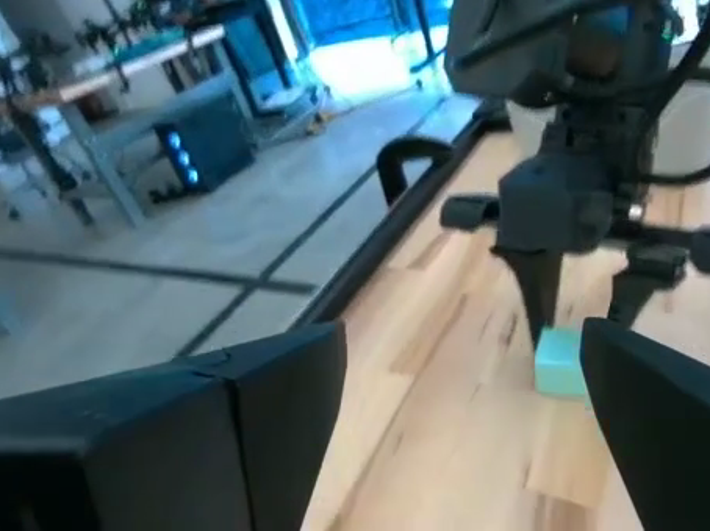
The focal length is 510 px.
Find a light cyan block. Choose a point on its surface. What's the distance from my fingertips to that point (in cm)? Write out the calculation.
Where the fingertips would meet: pixel (461, 343), depth ≈ 11.0 cm
Light cyan block: pixel (560, 381), depth ≈ 29.7 cm
Forward = object depth - fingertip depth = 29.7 - 11.0 = 18.7 cm
Right of the fingertips ≈ 7.5 cm
Down from the fingertips ≈ 5.5 cm
Distance = sqrt(forward^2 + right^2 + down^2) = sqrt(18.7^2 + 7.5^2 + 5.5^2) = 20.9 cm
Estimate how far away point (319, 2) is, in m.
4.549
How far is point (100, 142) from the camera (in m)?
2.858
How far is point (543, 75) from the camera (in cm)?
21.4
